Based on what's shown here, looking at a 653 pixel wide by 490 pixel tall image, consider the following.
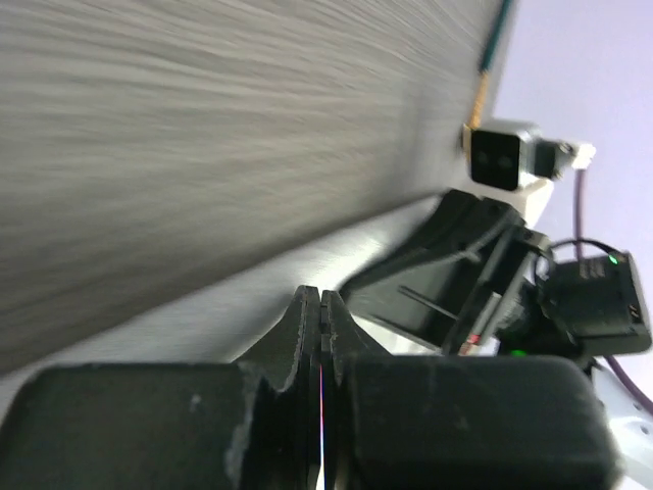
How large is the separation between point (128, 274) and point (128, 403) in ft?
0.286

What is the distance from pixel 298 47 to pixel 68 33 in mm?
88

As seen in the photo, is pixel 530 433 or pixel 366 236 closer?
pixel 530 433

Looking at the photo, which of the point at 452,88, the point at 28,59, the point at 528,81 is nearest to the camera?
the point at 28,59

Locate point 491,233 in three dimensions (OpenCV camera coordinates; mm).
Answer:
(98, -8, 238)

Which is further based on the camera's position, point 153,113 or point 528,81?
point 528,81

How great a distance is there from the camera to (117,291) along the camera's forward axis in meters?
0.108

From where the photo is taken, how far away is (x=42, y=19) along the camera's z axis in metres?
0.077

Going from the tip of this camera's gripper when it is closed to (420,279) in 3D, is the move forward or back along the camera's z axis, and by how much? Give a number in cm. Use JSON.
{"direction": "forward", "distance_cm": 8.7}

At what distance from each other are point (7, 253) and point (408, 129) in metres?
0.257

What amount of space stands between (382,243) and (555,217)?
0.515m

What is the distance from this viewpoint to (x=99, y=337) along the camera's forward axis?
0.104 m

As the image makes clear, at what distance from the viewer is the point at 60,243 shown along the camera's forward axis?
0.299 ft

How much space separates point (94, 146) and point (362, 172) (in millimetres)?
163

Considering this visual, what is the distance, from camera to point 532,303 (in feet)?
0.983

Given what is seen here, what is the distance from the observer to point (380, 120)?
0.787ft

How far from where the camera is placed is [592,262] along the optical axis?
0.279 meters

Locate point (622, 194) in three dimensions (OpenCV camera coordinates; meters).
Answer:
(0.444, -0.079, 0.596)

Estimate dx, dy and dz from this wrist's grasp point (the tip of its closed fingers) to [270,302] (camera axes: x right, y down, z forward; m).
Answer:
(-0.018, 0.003, 0.004)

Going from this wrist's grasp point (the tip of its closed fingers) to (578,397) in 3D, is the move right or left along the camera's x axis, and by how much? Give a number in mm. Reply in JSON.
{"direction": "right", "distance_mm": 24}

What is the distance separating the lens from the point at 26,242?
0.277 ft

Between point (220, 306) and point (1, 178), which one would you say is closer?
point (1, 178)

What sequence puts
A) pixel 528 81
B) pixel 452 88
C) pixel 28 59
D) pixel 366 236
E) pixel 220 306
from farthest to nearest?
pixel 528 81
pixel 452 88
pixel 366 236
pixel 220 306
pixel 28 59

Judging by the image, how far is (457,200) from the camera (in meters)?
0.264

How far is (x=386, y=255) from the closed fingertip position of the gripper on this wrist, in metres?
0.103

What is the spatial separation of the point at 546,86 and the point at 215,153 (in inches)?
25.37

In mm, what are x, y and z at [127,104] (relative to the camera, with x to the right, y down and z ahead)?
(-49, -35, 97)
